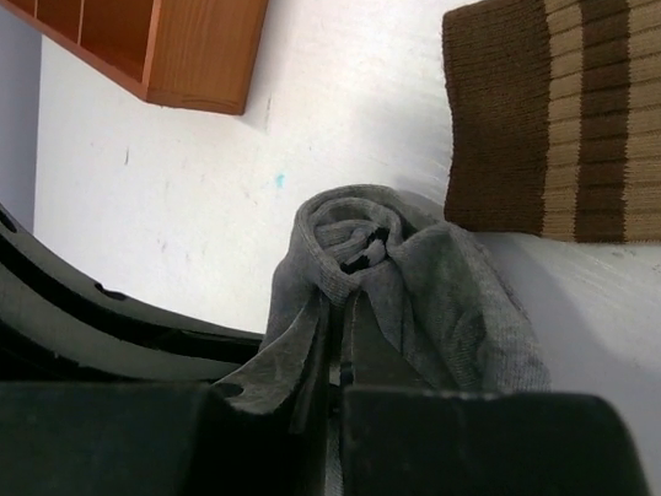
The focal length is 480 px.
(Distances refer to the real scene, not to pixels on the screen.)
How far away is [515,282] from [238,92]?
0.16 meters

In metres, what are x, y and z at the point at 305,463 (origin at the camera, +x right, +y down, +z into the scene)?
(-0.003, 0.028, 0.063)

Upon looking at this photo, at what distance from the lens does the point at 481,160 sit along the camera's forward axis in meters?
0.14

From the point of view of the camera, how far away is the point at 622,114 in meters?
0.11

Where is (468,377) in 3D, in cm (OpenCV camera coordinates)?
(4.1, 3.8, 14.0)

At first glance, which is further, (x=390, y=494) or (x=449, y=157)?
(x=449, y=157)

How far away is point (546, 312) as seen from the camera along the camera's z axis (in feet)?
0.46

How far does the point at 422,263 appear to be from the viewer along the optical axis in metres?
0.15

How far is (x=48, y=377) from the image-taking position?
9.9 cm

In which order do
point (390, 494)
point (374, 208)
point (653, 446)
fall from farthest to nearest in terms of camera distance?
1. point (374, 208)
2. point (653, 446)
3. point (390, 494)

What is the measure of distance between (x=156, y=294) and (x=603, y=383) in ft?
0.91

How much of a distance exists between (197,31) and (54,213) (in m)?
0.36

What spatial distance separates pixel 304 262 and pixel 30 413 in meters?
0.11

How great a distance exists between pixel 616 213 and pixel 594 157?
0.049 feet

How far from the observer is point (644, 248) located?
0.391ft

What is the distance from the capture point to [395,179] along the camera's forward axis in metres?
0.18

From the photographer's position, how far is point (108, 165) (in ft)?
1.24

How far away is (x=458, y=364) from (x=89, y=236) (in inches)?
14.59

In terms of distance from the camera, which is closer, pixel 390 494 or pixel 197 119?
pixel 390 494

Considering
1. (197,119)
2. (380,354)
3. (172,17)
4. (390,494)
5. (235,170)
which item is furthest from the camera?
(197,119)

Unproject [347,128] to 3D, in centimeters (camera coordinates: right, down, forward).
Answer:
(0.7, -4.8, 19.2)

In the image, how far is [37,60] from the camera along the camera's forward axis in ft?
1.67

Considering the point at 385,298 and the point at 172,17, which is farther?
the point at 172,17
